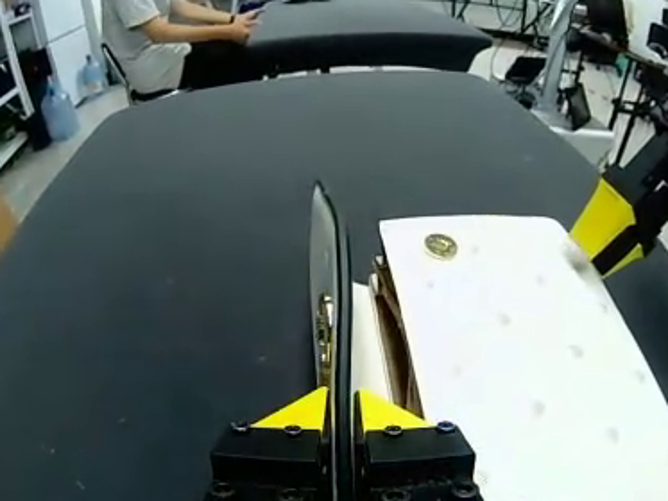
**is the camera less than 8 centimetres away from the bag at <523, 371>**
no

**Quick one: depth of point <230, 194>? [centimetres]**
Looks like 34.7 centimetres.

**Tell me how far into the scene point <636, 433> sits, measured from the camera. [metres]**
About 0.110 metres.

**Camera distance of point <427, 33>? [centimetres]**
That's 90.3 centimetres.

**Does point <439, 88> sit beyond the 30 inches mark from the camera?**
no

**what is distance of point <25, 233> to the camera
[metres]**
I'd estimate 0.332 metres.

